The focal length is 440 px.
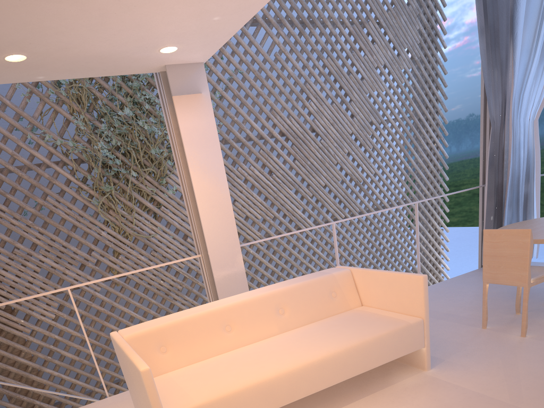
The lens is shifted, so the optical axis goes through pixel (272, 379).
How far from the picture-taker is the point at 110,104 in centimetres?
287

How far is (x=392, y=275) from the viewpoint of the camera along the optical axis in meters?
1.57

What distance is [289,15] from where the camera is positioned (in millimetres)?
3409

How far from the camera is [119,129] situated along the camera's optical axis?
9.60 feet

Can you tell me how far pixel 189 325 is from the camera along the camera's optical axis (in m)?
1.50

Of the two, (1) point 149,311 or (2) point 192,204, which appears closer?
(2) point 192,204

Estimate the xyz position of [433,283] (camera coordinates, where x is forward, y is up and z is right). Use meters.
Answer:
(5.34, 1.18, 1.98)

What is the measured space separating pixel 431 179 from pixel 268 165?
215 cm

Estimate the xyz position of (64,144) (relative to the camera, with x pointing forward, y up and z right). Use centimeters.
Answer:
(278, 150, -132)

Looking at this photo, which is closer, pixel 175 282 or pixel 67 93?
pixel 67 93

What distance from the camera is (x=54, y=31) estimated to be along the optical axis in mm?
1137

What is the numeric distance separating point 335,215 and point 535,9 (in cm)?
215

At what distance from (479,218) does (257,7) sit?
2.02m

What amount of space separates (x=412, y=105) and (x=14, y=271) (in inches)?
157

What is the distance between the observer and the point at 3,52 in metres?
1.20

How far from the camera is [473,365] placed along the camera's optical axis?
1.57 metres

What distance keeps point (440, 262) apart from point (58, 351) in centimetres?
428

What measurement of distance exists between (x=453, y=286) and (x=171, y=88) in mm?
1761

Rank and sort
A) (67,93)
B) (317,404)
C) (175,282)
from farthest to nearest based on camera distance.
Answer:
(175,282), (67,93), (317,404)

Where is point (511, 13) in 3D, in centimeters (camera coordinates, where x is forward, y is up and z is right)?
(223, 187, 122)

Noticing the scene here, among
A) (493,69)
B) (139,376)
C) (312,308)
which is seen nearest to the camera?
(139,376)

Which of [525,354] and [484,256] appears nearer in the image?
[525,354]

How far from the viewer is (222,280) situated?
1907mm
